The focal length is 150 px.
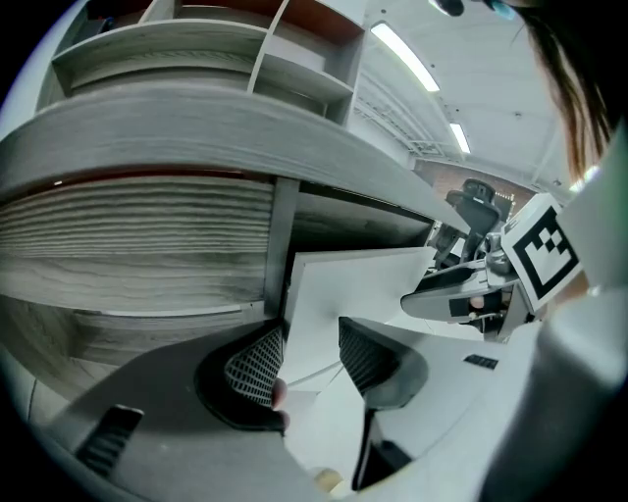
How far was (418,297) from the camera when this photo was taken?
136 millimetres

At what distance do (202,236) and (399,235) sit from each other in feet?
0.61

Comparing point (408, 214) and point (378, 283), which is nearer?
point (378, 283)

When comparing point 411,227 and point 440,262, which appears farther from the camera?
point 440,262

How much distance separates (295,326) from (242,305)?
38 mm

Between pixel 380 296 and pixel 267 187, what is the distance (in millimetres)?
121

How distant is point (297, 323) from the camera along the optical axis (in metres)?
0.09

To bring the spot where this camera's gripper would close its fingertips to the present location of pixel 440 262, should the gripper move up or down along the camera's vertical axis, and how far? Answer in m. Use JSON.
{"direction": "down", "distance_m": 0.065}

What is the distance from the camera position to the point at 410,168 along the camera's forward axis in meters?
4.33

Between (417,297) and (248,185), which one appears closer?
(248,185)

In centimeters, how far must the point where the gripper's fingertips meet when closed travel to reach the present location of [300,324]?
2.2

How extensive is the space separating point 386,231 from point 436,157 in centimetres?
627.9

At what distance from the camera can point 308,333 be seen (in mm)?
102

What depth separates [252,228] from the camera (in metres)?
0.07

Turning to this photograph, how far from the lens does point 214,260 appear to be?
0.06 m

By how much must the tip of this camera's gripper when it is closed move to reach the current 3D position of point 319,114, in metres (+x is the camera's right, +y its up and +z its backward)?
(0.013, 0.491, -0.271)

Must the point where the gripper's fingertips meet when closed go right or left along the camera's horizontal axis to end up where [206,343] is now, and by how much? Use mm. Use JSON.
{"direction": "left", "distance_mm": 59}

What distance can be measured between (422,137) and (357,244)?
5229mm

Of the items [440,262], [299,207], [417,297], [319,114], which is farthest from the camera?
[440,262]

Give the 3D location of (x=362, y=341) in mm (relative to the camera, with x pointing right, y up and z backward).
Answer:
(26, -49, -70)

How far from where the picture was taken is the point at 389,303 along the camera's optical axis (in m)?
0.14

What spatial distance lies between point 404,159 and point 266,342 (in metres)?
5.90

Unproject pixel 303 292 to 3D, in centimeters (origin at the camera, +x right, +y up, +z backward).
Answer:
(-0.5, -2.5, -8.4)

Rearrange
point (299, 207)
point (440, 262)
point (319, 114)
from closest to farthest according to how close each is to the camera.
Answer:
1. point (299, 207)
2. point (319, 114)
3. point (440, 262)

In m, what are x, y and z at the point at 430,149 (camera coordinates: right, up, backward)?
(3.827, 3.276, -3.552)

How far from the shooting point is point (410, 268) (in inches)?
5.00

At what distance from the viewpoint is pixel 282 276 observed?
0.09 m
